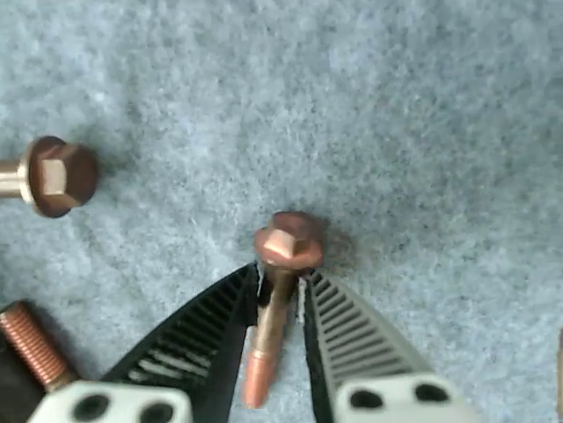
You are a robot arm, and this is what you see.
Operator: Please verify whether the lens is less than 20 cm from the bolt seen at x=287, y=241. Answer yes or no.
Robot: yes
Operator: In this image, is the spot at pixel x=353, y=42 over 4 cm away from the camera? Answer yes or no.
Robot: yes
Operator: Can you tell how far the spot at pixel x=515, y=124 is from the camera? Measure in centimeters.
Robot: It's 11 cm away.
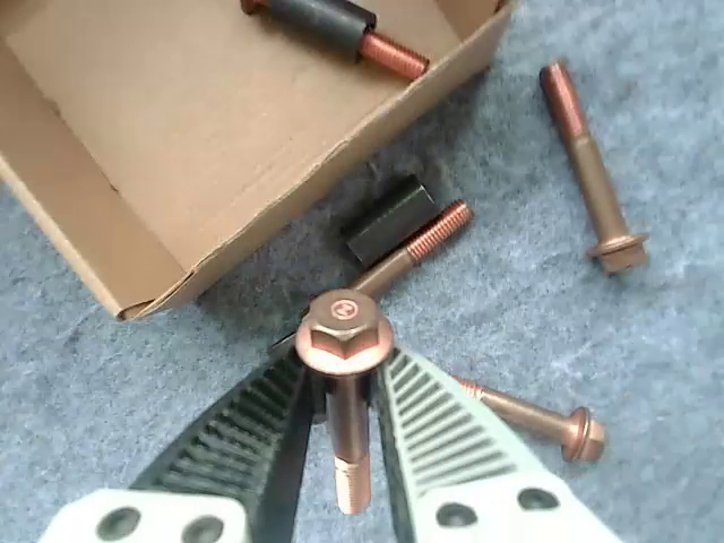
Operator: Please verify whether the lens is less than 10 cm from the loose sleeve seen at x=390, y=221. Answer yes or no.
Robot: no
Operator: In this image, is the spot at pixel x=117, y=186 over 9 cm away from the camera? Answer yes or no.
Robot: yes
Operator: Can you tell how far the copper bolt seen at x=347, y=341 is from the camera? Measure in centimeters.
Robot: It's 11 cm away.
